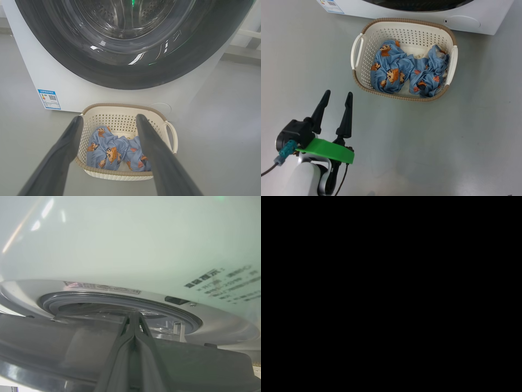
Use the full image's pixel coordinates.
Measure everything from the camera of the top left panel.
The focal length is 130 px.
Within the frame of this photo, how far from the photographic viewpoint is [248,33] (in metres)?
1.194

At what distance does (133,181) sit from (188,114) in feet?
1.359

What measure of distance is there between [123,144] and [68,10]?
1.368ft

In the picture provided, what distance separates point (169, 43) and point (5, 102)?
707 millimetres

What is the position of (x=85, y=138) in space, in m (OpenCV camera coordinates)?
(-0.143, 0.132, 0.428)

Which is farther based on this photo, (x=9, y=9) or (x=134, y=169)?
(x=134, y=169)

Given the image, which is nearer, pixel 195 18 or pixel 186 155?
pixel 195 18

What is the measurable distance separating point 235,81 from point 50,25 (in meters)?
1.111

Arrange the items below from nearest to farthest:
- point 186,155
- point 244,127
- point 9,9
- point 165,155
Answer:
point 165,155 → point 9,9 → point 186,155 → point 244,127

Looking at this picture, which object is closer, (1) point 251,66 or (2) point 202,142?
(2) point 202,142

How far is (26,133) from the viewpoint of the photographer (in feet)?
1.538

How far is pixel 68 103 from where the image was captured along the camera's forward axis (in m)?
0.516

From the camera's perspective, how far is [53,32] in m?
0.295

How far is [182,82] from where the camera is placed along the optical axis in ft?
1.520

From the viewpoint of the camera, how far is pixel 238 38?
127.8 centimetres

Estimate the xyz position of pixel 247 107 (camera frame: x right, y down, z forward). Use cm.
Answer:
(63.2, 5.0, 79.8)

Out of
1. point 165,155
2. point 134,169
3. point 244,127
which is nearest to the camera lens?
point 165,155

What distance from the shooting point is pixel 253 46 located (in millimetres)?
1296

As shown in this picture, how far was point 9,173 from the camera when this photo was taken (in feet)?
1.226

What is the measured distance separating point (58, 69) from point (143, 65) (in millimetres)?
261

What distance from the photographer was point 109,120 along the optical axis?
1.705 feet

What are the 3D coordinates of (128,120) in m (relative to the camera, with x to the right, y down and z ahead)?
(-0.009, 0.086, 0.524)

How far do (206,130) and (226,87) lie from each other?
41.9cm
